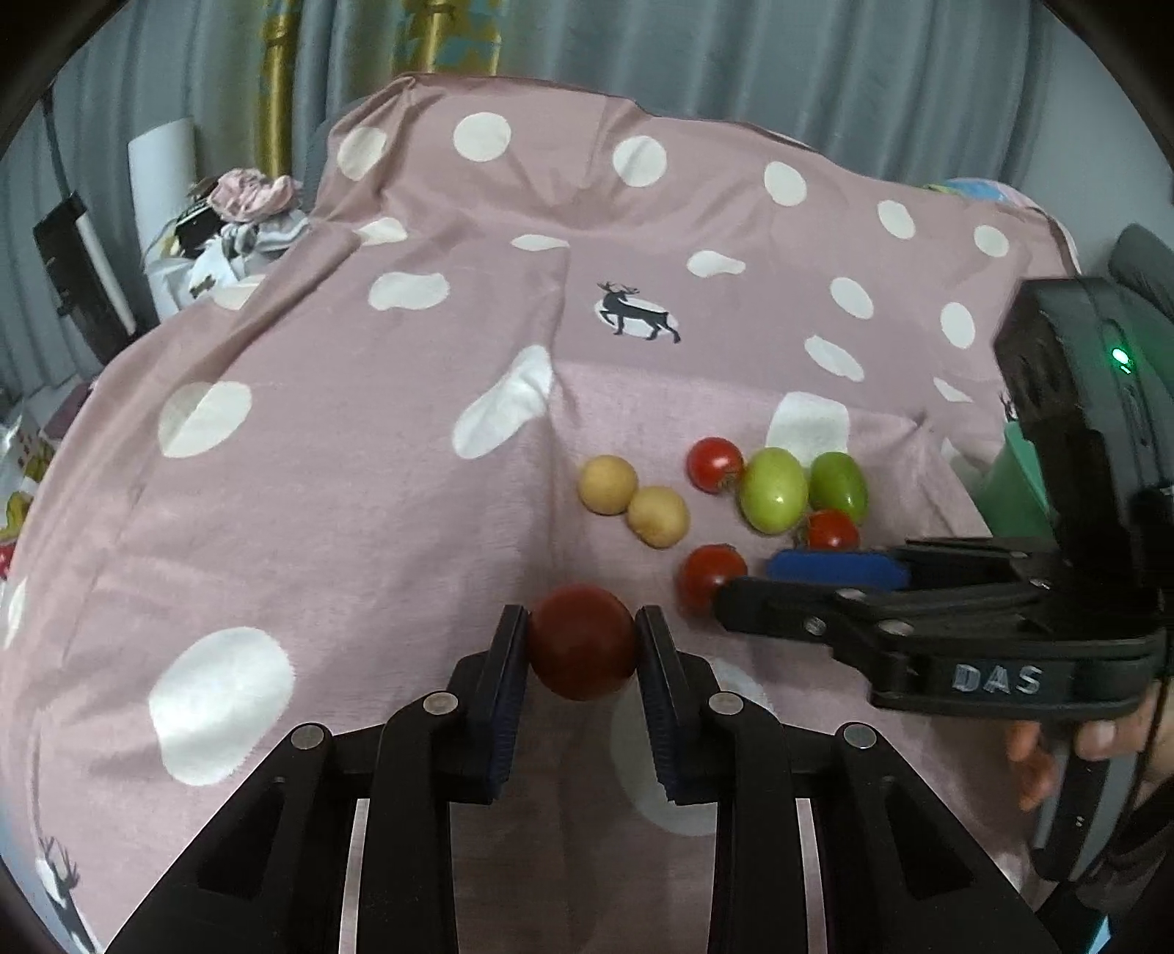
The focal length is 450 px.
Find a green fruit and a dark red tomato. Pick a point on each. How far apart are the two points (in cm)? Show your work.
Green fruit: at (772, 492), depth ~ 19.8 cm
Dark red tomato: at (715, 465), depth ~ 21.4 cm
Difference in the image plane ~ 2.7 cm
Depth difference = 21.4 - 19.8 = 1.6 cm
Total distance = sqrt(difference in the image plane**2 + depth difference**2) = sqrt(2.7**2 + 1.6**2) = 3.1 cm
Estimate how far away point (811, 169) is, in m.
0.447
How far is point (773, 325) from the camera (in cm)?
38.6
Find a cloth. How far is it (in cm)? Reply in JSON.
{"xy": [299, 501], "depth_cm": 18.0}
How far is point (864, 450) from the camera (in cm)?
26.0
